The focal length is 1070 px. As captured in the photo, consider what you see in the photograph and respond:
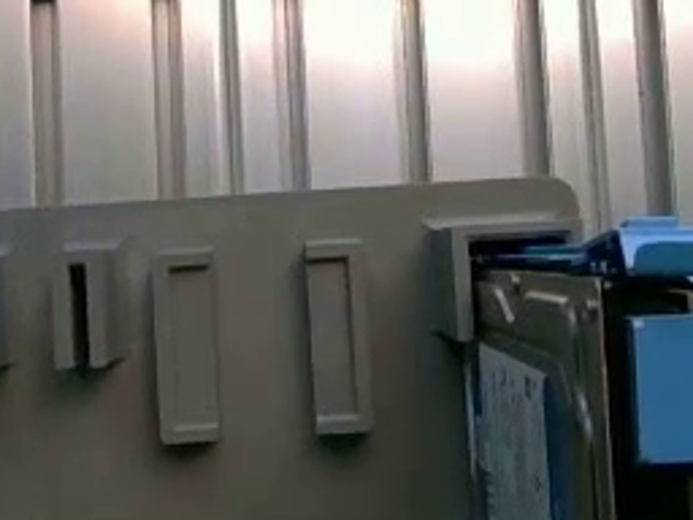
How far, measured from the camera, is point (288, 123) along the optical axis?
348 mm

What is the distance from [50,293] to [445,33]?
0.150 m

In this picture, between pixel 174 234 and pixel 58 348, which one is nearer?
pixel 58 348

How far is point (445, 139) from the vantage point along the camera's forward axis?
34.8cm

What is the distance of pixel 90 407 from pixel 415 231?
11.6 centimetres

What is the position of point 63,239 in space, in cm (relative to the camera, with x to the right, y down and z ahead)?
(-8.9, -0.7, 33.5)

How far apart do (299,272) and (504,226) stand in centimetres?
6.9

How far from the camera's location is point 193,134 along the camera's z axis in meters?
0.344

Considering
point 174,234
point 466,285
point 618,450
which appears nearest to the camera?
point 618,450

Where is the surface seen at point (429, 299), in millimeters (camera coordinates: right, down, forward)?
(26, 12, 341)

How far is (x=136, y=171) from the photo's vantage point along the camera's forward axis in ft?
1.128

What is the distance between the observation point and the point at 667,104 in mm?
350

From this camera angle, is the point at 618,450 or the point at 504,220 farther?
the point at 504,220

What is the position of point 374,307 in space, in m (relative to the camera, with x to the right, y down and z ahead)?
(0.009, 0.014, 0.340)

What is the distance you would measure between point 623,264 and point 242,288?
16.5 centimetres

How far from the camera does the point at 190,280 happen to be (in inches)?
13.01

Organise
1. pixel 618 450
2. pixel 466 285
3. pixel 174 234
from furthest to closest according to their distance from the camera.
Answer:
pixel 174 234
pixel 466 285
pixel 618 450

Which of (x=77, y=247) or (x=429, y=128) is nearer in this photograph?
(x=77, y=247)

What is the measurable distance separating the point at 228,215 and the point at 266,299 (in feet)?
0.095

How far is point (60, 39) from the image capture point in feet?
1.121

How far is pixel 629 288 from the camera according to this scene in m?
0.196

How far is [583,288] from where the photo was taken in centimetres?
20.5
